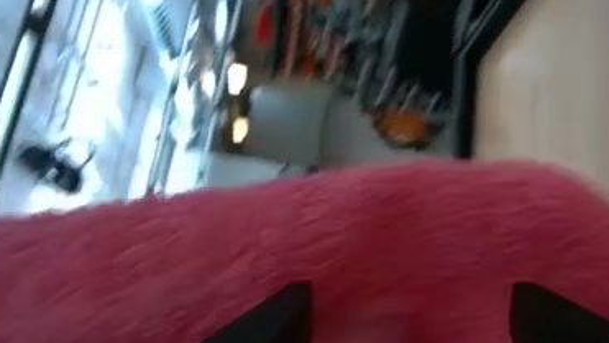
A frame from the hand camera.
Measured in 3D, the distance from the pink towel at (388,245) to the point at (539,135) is 34 centimeters.
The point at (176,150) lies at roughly 461 centimeters from the camera.
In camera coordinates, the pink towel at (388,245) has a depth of 10 centimeters.
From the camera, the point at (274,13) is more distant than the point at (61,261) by 291 centimeters.
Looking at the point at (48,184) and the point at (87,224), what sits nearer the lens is the point at (87,224).
